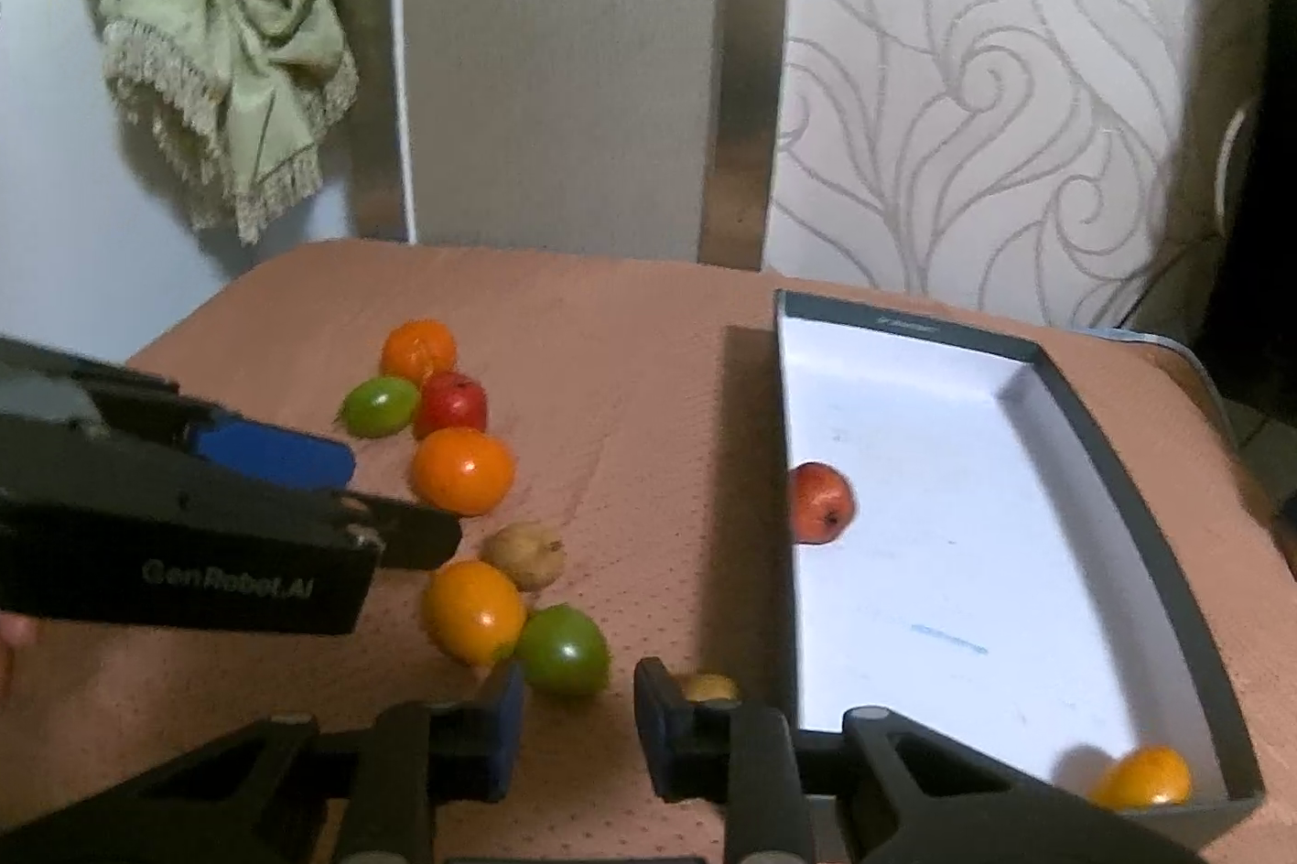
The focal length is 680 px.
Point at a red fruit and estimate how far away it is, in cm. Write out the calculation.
Position in the image: (822, 502)
Opposite edges: (819, 462), (826, 543)
Apparent span = √((826 − 819)² + (543 − 462)²) = 81 px
Actual span ≈ 3.1 cm
Depth = focal length × actual span ÷ apparent span = 680 × 3.1 ÷ 81 = 26.0 cm
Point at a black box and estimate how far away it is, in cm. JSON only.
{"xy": [919, 556], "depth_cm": 25.6}
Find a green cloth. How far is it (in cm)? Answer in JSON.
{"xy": [236, 65], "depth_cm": 42.6}
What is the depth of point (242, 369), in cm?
37.6
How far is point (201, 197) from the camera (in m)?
0.53
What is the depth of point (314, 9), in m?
0.43
